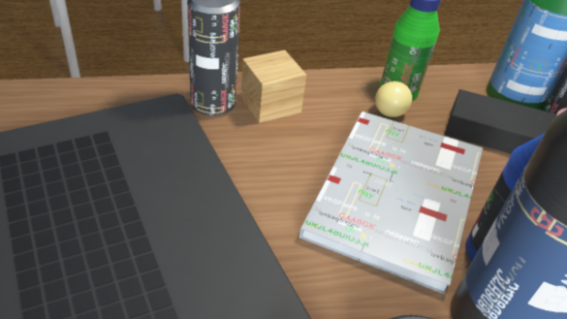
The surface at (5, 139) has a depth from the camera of 21.1 inches.
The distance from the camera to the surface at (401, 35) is 24.1 inches.
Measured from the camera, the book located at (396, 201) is 20.6 inches away.
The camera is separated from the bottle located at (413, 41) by 23.9 inches.
